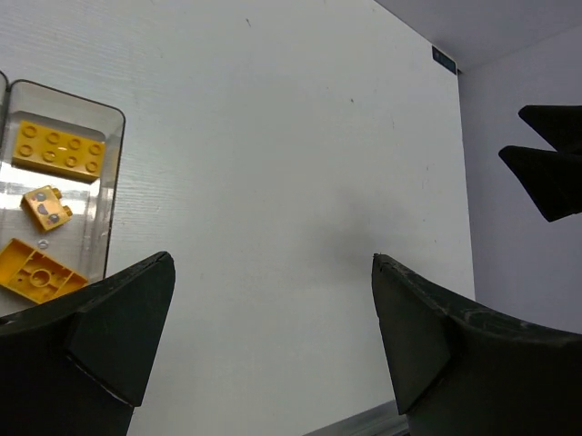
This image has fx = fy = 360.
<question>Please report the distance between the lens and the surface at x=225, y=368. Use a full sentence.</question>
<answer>The surface at x=225, y=368 is at a depth of 39.2 centimeters.</answer>
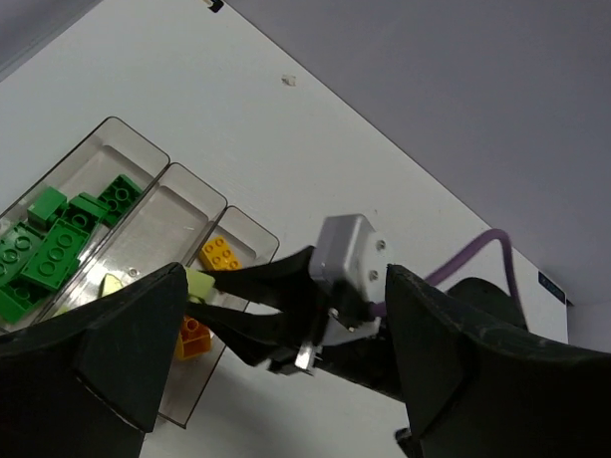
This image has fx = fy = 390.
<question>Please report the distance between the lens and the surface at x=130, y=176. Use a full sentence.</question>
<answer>The surface at x=130, y=176 is at a depth of 46.1 centimeters.</answer>
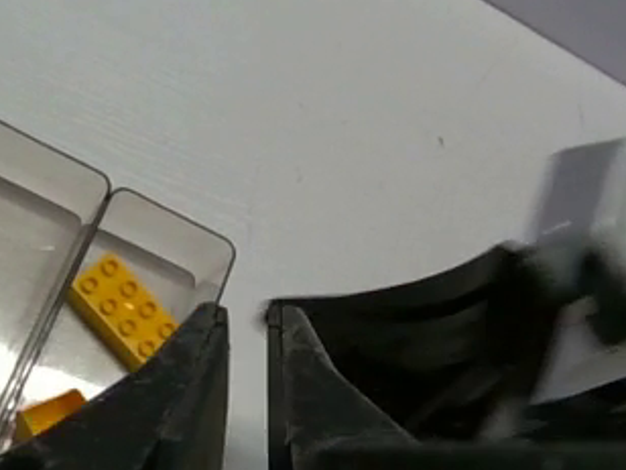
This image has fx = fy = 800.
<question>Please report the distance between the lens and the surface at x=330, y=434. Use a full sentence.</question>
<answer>The surface at x=330, y=434 is at a depth of 8.5 centimeters.</answer>
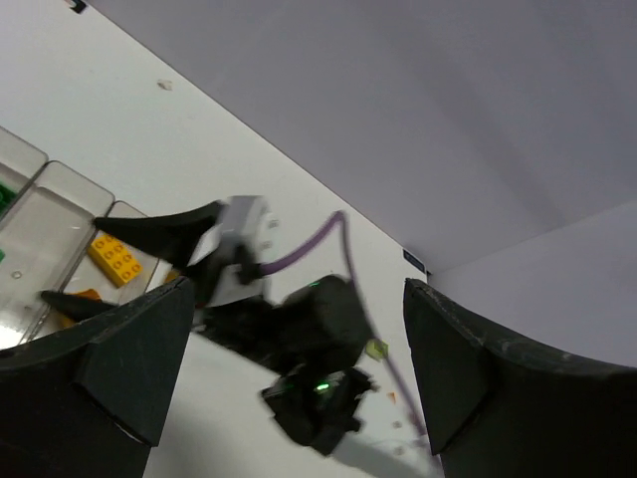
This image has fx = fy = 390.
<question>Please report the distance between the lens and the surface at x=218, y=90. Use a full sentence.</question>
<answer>The surface at x=218, y=90 is at a depth of 74.2 centimeters.</answer>
